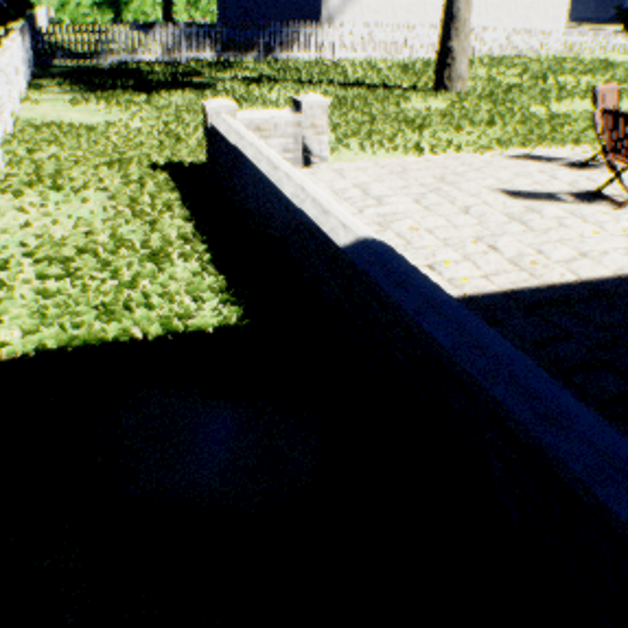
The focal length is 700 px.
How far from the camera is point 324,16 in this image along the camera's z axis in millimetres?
25144

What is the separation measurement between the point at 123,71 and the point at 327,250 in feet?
60.8

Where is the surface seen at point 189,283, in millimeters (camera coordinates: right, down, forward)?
(-1162, -290, 6392)

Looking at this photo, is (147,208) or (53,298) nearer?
(53,298)

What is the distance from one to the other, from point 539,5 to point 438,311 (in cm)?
2768

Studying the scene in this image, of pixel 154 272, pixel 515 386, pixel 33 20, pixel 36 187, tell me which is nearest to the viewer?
pixel 515 386

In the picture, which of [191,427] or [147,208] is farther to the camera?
[147,208]

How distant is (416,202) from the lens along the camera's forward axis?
879 centimetres

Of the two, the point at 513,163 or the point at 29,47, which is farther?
the point at 29,47

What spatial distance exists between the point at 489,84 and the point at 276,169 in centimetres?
1308

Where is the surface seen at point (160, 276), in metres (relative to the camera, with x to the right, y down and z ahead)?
(-1.44, -0.36, 6.46)

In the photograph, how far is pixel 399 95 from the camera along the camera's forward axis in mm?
16547

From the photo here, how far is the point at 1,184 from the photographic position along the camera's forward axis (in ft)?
30.8

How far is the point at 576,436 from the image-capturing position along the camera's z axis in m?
2.95

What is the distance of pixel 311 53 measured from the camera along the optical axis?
24267mm

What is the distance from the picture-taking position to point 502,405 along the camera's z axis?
128 inches

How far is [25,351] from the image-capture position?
206 inches

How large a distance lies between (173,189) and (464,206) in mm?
3826

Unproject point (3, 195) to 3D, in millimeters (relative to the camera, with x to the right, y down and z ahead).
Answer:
(-4110, -1568, 8979)

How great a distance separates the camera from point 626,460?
2.78 m

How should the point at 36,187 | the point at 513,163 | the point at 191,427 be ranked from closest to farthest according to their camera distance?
the point at 191,427, the point at 36,187, the point at 513,163

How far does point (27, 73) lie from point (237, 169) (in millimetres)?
14108

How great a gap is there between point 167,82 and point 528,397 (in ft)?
57.3
